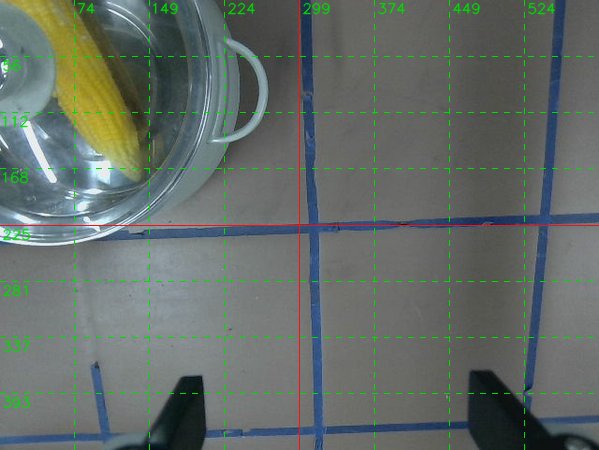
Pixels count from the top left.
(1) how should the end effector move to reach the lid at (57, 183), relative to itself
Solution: left 22.2cm / up 6.9cm / forward 22.1cm
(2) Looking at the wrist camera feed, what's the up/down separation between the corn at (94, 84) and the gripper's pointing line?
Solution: up 14.4cm
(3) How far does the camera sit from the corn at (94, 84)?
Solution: 32.8cm
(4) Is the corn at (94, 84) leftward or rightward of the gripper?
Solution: left
